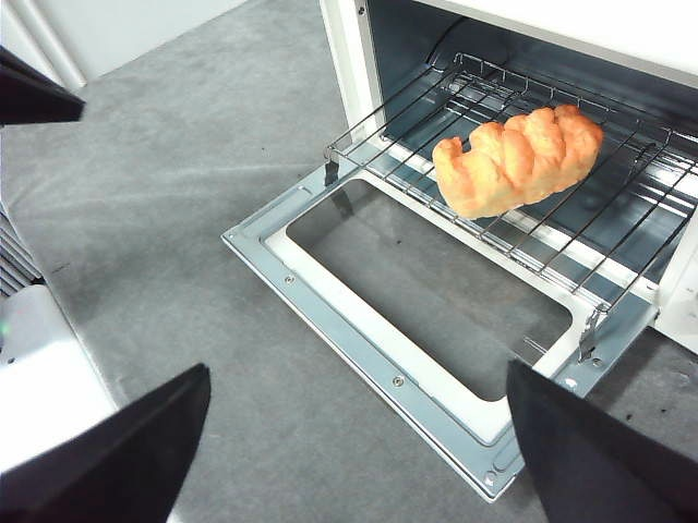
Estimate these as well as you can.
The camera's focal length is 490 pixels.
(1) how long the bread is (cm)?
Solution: 10.7 cm
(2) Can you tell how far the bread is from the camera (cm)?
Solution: 30.6 cm
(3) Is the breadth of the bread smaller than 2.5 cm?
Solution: no
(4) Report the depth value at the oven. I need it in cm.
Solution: 39.6 cm
